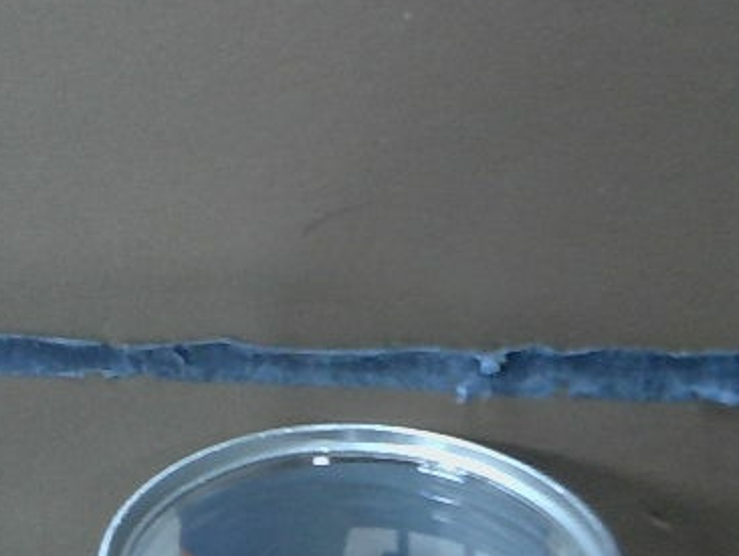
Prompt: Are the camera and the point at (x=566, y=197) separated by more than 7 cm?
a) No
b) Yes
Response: b) Yes

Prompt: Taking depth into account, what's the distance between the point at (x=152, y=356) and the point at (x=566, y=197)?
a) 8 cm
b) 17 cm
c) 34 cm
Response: a) 8 cm

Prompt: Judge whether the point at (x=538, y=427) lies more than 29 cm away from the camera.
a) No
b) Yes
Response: a) No

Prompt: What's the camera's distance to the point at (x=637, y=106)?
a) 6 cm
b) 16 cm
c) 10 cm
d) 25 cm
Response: b) 16 cm

